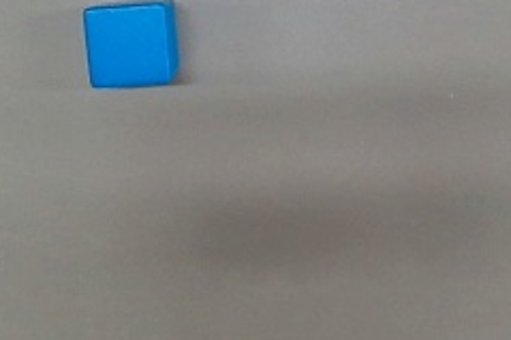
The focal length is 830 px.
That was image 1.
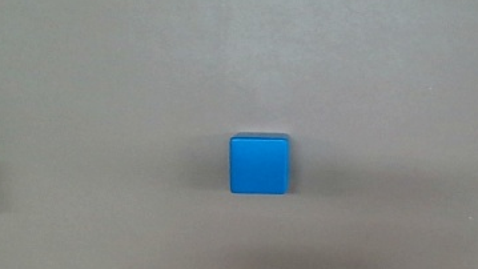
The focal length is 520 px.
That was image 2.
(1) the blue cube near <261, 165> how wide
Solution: about 5.3 cm
